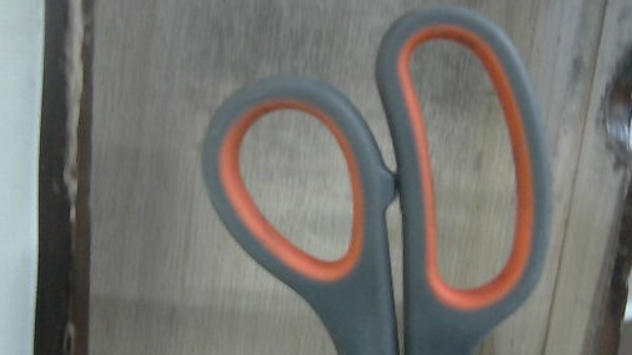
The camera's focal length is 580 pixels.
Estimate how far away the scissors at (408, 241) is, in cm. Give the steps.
Physical size ≈ 6.7 cm
Opposite edges: (307, 302), (546, 158)
Apparent size = sqrt((546 - 307)^2 + (302 - 158)^2) = 279 px
Distance from the camera = focal length * physical size / apparent size = 580 * 6.7 / 279 = 13.9 cm
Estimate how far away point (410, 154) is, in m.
0.137
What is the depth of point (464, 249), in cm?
26.2
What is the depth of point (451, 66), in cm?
24.8
